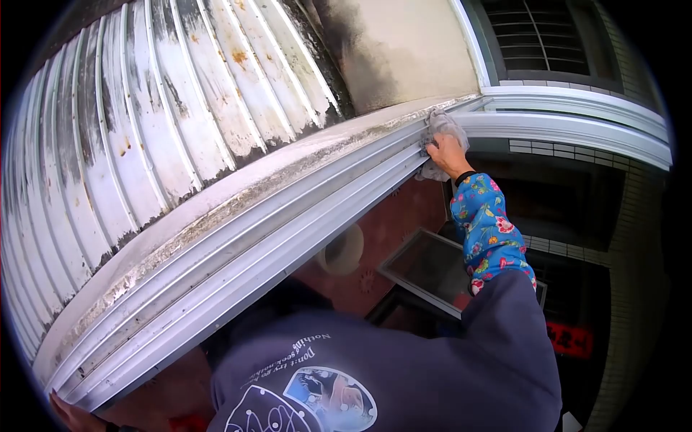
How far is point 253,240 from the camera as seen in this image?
282 millimetres

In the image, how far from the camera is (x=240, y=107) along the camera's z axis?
117.8 centimetres

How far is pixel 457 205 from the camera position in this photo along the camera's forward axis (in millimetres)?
360

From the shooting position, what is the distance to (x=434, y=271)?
4.859 ft

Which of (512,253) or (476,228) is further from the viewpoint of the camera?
(476,228)

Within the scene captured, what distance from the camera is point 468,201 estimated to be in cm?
34.6

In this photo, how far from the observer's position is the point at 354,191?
14.88 inches

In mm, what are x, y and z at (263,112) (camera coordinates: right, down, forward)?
(-476, -709, 1257)

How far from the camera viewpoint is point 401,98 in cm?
122.3

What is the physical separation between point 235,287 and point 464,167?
440mm

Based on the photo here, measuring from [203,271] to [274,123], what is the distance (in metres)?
1.307

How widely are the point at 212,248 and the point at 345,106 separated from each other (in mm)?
1650

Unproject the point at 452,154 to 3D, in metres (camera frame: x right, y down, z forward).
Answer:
(0.228, -0.134, 0.386)

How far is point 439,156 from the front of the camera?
40.5 cm

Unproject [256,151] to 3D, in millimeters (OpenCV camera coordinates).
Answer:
(-502, -437, 1263)

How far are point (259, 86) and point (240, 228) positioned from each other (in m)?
1.356

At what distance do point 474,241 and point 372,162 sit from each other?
0.747 ft

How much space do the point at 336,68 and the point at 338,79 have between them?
4.14 inches

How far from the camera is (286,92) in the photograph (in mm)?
1326
